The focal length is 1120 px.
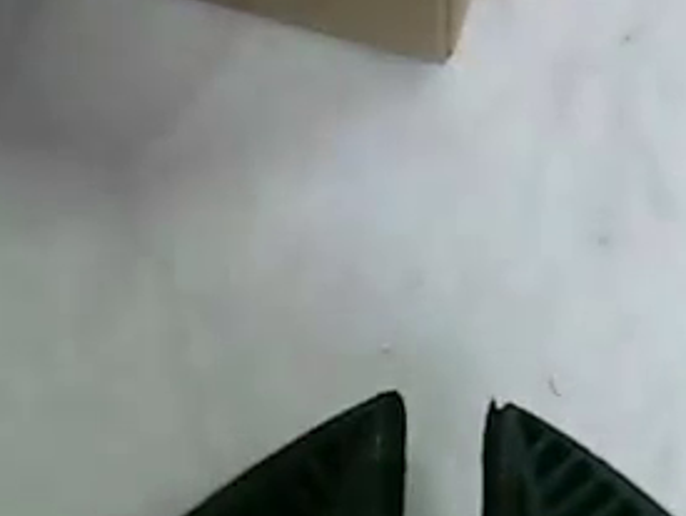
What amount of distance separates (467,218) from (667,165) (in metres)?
0.03

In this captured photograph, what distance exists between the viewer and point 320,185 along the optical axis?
17.0 centimetres

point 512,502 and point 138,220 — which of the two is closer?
point 512,502

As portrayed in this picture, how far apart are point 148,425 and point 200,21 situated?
6.1cm

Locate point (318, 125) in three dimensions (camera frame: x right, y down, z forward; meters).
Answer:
(-0.004, -0.020, 0.171)

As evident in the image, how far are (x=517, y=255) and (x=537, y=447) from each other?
0.04 metres

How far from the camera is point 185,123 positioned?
0.17 metres

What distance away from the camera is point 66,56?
17.7 centimetres

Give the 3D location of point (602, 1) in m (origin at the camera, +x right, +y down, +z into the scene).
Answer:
(0.039, -0.039, 0.170)

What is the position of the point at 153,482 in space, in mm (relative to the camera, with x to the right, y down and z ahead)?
(-27, 32, 165)

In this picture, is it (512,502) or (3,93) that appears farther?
(3,93)

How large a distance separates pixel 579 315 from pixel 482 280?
0.050 feet

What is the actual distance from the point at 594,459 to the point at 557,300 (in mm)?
43

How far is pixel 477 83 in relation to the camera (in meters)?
0.17

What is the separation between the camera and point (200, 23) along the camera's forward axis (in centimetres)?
17.5

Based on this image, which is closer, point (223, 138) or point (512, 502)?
point (512, 502)

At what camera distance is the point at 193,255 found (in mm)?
170

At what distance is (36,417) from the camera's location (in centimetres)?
16.8

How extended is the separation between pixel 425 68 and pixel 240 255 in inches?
1.55

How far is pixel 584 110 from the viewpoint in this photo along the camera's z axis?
16.7cm

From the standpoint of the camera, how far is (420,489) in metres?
0.16
